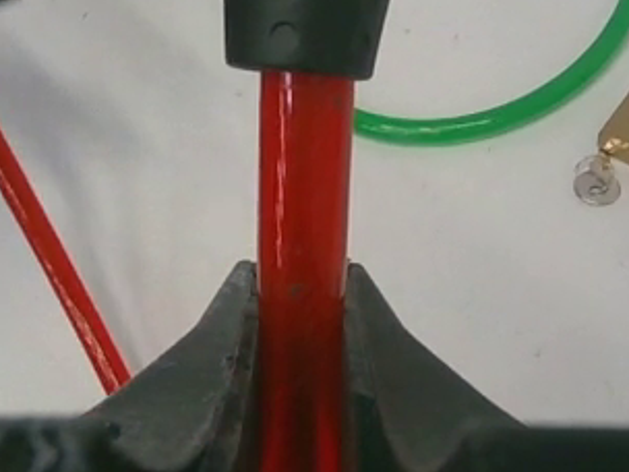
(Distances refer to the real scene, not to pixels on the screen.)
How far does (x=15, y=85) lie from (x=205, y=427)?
45.5 centimetres

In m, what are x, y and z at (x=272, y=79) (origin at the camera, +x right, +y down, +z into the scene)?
(-0.005, -0.020, 0.100)

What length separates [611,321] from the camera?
13.19 inches

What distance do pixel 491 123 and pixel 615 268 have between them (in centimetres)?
9.0

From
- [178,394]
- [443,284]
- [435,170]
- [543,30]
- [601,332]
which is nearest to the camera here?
[178,394]

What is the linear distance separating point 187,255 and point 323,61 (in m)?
0.31

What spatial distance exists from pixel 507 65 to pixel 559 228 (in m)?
0.10

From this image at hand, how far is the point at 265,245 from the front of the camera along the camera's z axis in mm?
108

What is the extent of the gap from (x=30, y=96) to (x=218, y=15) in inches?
4.83

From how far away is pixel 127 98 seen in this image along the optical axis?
1.502ft

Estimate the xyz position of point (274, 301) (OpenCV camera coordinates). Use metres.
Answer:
(-0.005, 0.009, 0.110)

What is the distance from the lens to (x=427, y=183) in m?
0.39

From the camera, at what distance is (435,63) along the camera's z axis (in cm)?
42.1

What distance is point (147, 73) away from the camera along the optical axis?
46.4cm

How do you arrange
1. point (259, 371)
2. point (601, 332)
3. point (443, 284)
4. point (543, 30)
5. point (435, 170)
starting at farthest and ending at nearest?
point (543, 30) > point (435, 170) > point (443, 284) > point (601, 332) > point (259, 371)

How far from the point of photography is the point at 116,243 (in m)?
0.41

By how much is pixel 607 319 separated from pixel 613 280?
0.02 metres

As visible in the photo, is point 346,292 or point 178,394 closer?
point 178,394

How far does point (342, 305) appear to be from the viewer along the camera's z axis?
0.11m

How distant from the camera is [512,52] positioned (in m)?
0.41

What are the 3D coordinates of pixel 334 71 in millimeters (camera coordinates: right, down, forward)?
(2, -20, 98)

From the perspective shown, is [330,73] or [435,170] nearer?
[330,73]

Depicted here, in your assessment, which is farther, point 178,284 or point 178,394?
point 178,284
